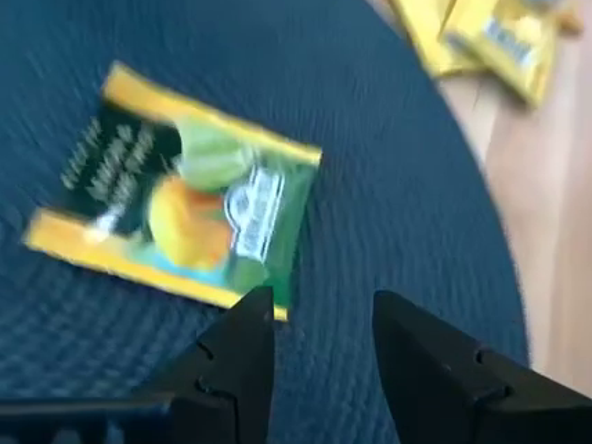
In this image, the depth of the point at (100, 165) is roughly 13.6 centimeters.
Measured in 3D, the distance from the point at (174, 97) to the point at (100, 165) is 3.7 centimeters.
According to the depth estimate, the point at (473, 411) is 6.1 centimeters from the camera.
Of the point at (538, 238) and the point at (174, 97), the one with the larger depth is the point at (538, 238).
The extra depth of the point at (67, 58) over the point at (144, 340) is 2.2 centimeters.
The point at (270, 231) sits 14.8 centimeters from the camera.
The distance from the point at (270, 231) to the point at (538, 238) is 12.4 centimeters.
